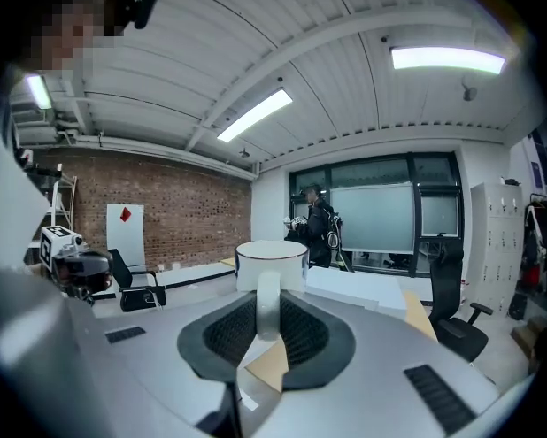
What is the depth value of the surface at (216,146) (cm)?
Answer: 253.5
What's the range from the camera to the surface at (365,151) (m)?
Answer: 2.137
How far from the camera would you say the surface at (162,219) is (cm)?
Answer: 208.3
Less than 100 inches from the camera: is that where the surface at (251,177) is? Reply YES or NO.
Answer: NO
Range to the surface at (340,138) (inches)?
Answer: 89.2
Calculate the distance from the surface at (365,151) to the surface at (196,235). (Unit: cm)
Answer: 377.1
